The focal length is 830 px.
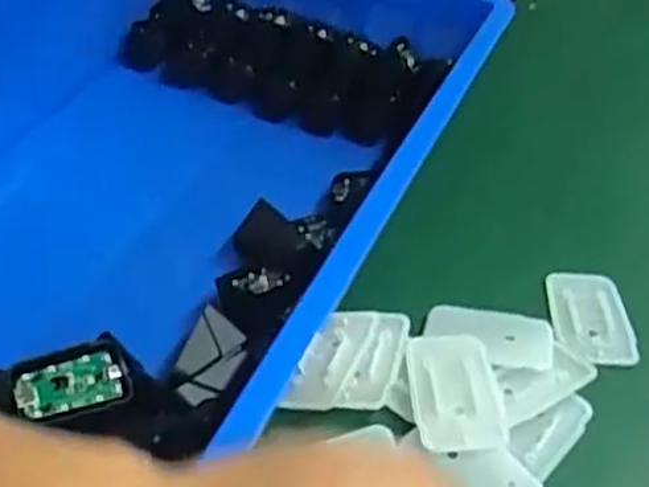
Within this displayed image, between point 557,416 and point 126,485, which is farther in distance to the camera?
point 557,416

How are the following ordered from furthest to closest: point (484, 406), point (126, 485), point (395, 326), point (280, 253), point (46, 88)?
point (46, 88)
point (280, 253)
point (395, 326)
point (484, 406)
point (126, 485)

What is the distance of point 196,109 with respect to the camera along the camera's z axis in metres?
0.799

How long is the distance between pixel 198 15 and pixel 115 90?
10.8 cm

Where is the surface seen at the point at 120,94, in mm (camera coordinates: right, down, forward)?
(-196, -143, 793)

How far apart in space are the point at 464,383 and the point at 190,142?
450 mm

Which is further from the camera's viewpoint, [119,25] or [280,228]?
[119,25]

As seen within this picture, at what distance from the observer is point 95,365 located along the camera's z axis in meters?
0.521

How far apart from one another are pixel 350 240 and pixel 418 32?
336 mm

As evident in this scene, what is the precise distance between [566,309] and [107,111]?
484 mm

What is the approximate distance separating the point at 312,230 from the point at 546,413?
0.956 feet

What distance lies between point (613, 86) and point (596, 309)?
45.0 cm

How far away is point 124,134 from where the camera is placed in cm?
78.3

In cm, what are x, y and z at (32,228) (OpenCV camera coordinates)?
(-26.3, -1.4, 74.0)

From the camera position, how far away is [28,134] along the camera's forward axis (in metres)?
0.721

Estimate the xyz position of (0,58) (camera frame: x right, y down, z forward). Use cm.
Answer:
(-25.9, -14.8, 65.9)

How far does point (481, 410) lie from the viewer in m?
0.408

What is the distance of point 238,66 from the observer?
2.609 feet

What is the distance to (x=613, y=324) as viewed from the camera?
1.519ft

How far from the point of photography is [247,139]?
0.779m

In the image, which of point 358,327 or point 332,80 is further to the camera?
point 332,80

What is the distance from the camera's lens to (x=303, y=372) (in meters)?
0.435

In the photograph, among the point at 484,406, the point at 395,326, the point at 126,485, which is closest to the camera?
the point at 126,485
